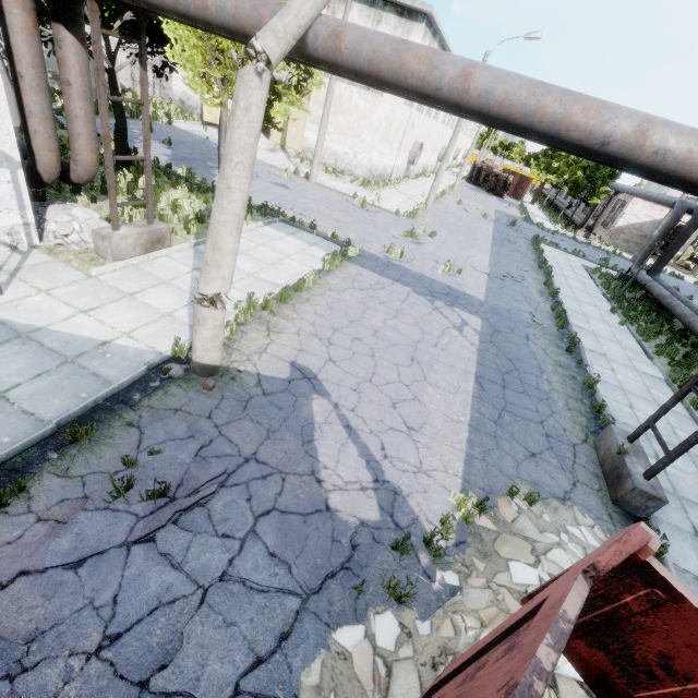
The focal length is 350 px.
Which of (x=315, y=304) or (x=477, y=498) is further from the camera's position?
(x=315, y=304)

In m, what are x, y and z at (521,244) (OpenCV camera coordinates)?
(11.96, -7.20, 24.14)

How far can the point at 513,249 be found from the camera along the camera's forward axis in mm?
22172

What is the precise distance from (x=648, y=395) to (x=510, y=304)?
518cm

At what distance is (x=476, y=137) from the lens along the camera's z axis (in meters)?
35.8

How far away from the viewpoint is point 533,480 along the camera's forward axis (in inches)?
251

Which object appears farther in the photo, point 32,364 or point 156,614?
point 32,364

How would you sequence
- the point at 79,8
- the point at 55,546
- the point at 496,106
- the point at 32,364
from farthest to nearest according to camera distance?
the point at 79,8 → the point at 32,364 → the point at 496,106 → the point at 55,546

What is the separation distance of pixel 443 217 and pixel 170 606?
25.1m

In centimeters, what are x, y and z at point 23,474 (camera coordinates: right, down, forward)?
(-385, 149, 413)

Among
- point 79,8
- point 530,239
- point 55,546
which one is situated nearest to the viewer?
point 55,546

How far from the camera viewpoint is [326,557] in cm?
428

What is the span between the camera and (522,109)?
4426mm

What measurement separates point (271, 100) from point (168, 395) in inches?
380

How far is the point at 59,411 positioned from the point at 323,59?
20.5 feet

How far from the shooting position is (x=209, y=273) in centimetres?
520

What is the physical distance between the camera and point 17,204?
7.34 meters

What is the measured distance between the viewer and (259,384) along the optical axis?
6.40 metres

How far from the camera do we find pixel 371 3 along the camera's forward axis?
70.4 feet

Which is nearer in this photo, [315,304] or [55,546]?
[55,546]

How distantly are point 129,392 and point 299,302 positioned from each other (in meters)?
4.70

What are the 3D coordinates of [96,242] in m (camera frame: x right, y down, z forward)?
(-5.91, -2.49, 8.17)

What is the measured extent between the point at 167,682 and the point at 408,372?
6.25m
